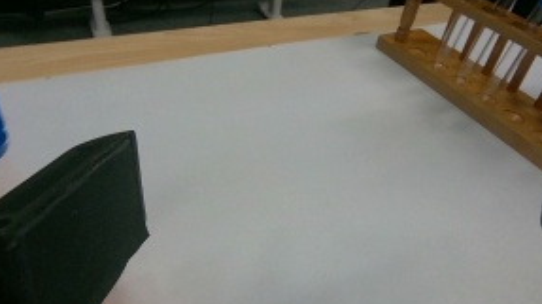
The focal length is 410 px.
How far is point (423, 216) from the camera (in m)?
0.270
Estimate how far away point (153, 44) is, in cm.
43.2
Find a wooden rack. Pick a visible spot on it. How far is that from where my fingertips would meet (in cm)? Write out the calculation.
Where the fingertips would meet: pixel (340, 140), depth ≈ 11.2 cm
Wooden rack: pixel (516, 118), depth ≈ 35.9 cm
Ahead = object depth − fingertip depth = 35.9 − 11.2 = 24.7 cm
Right of the fingertips ≈ 17.7 cm
Down from the fingertips ≈ -1.5 cm
Straight-line distance = √(ahead² + right² + down²) = √(24.7² + 17.7² + (-1.5)²) = 30.4 cm
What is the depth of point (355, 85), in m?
0.385
